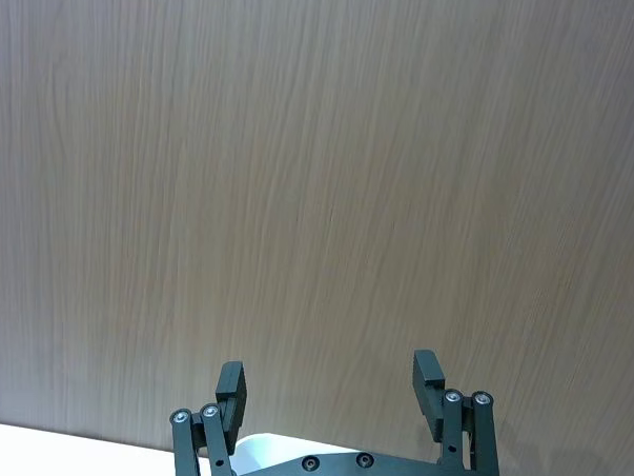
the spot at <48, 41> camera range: 33.2 centimeters
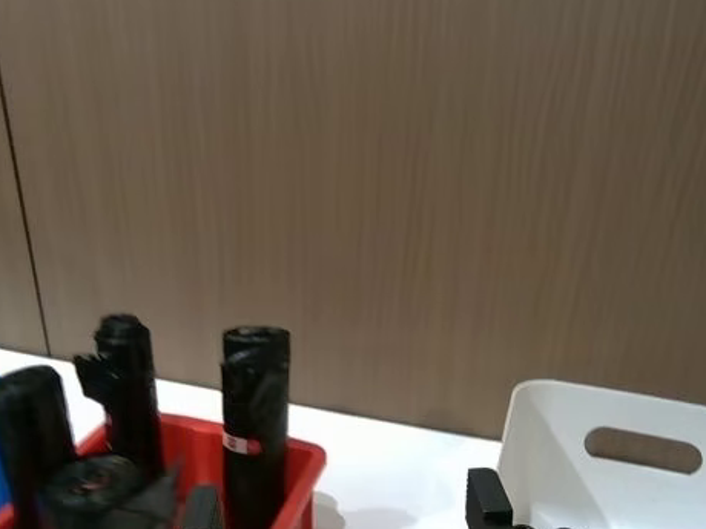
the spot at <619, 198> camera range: 48.0 centimeters
